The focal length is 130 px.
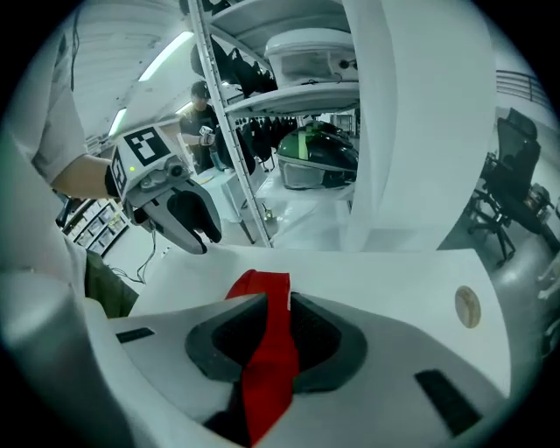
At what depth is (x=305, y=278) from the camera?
15.5 centimetres

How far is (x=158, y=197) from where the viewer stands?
5.38 inches

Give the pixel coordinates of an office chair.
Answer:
(517, 193)

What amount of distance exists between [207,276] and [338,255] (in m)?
0.192

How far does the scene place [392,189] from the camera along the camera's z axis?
199 millimetres

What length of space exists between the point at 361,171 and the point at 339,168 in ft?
0.646

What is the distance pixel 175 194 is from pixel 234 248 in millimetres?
123

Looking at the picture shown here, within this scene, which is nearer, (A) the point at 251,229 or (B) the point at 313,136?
(B) the point at 313,136

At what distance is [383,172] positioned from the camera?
0.203 m

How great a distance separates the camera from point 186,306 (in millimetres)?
144

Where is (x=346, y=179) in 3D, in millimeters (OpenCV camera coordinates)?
(296, -218, 536)

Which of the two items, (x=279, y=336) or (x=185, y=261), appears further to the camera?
(x=185, y=261)

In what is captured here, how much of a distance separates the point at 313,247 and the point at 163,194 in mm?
859

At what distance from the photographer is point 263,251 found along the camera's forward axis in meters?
0.197

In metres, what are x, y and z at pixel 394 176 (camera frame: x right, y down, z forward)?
(0.203, -0.092, 0.182)

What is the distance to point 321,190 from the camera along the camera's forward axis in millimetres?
589

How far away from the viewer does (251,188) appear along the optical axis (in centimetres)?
59.3

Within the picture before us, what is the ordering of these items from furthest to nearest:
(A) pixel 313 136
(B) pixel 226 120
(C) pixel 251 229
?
(C) pixel 251 229 → (A) pixel 313 136 → (B) pixel 226 120
